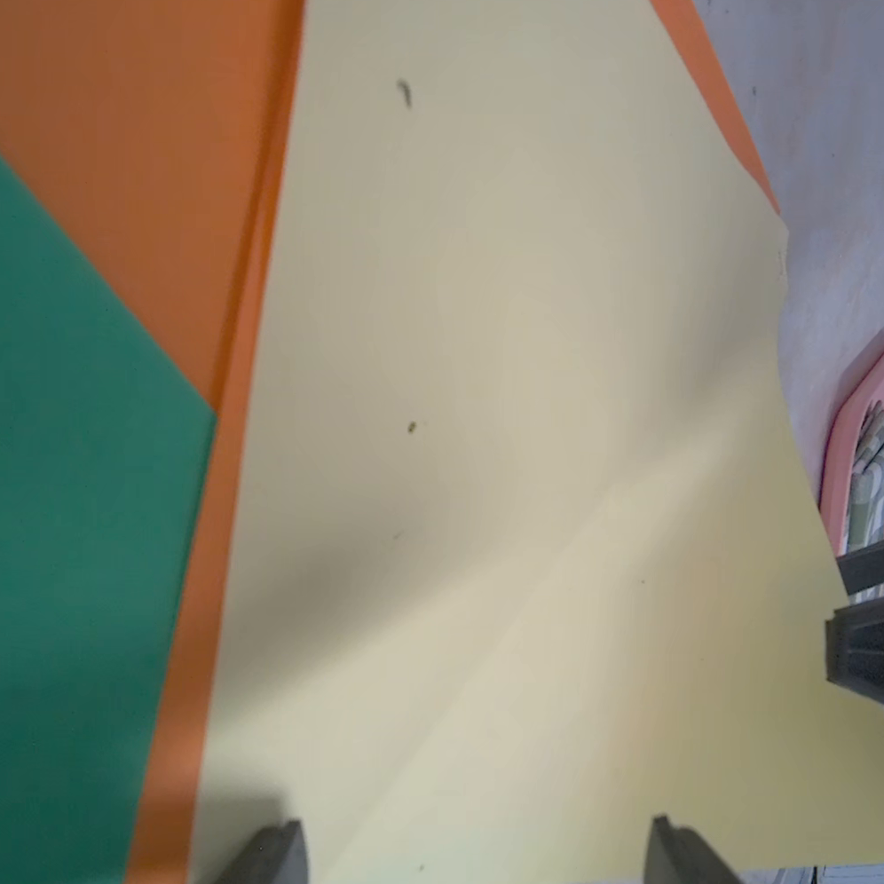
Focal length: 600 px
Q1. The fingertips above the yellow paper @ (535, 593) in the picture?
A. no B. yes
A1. A

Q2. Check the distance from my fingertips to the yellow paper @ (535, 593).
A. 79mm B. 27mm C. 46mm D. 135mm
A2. C

